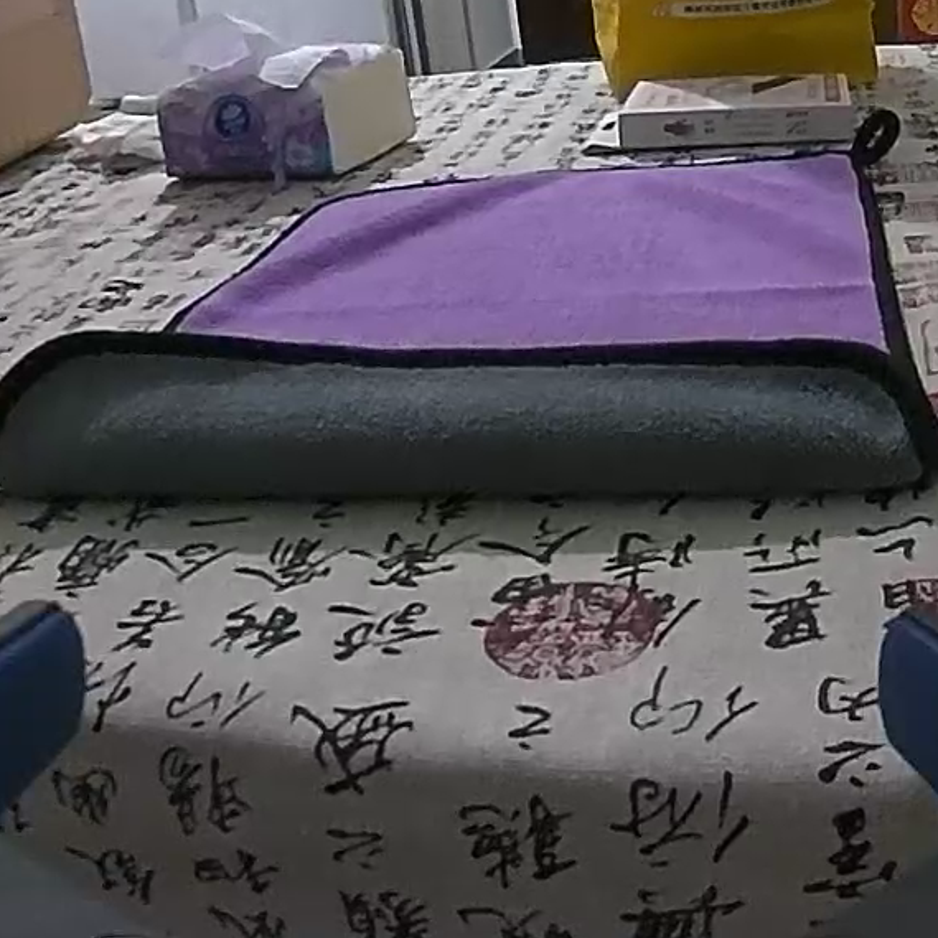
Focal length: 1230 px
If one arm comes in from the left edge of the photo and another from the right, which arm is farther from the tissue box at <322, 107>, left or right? right
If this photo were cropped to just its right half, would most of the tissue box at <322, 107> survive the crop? no
